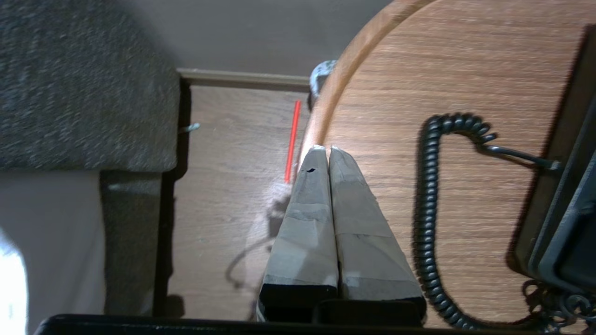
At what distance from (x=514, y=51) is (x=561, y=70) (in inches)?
1.60

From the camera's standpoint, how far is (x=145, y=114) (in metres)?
0.550

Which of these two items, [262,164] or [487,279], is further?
[262,164]

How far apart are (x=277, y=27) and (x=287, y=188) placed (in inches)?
16.99

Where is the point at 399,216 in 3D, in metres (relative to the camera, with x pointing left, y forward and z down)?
(-0.082, 0.240, 0.034)

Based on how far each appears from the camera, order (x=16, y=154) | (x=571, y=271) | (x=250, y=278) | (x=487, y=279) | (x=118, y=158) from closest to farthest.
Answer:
(x=571, y=271), (x=487, y=279), (x=16, y=154), (x=118, y=158), (x=250, y=278)

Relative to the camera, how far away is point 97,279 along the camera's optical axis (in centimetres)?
45.6

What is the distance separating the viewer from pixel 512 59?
0.244 meters

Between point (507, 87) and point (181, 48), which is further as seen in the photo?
point (181, 48)

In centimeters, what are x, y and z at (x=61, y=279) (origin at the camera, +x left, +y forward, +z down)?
(29.9, 38.5, 13.6)

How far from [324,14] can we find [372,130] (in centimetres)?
36.5

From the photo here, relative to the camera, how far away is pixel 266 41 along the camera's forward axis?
63.0cm

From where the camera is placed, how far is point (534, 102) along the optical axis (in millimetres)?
240

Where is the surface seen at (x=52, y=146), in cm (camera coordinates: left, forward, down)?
(26.0, 32.2, -2.8)

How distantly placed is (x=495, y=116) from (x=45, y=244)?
488 mm

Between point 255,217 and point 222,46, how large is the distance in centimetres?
44.7

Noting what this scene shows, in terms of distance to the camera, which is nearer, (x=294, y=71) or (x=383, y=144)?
(x=383, y=144)

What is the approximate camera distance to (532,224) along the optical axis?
22.1 centimetres

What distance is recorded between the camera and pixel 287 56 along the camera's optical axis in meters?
0.703

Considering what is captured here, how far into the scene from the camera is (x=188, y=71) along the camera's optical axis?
2.654 feet

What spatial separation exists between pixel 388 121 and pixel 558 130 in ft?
0.425

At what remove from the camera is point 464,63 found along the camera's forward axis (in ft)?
0.797

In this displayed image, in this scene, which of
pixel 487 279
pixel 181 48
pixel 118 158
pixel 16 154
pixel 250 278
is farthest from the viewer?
pixel 250 278
